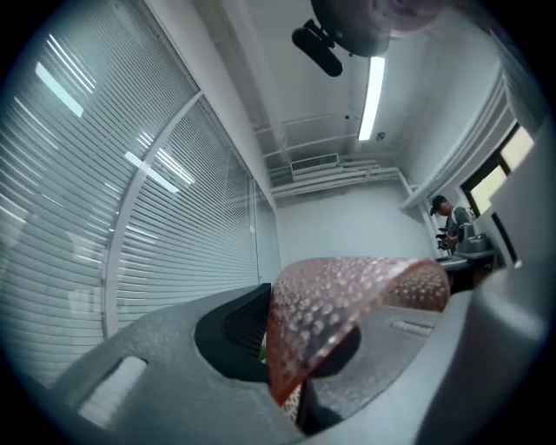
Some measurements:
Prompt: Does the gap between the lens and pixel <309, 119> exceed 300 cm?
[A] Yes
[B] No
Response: B

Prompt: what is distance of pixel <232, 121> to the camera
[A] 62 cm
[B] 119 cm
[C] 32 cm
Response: B

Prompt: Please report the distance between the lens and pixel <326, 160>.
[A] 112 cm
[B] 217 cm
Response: B

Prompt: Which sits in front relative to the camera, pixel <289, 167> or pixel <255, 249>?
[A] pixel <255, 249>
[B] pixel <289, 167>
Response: A

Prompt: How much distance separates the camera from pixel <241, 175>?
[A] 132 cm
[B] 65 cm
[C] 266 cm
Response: A

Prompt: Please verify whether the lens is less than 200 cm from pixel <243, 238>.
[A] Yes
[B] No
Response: A

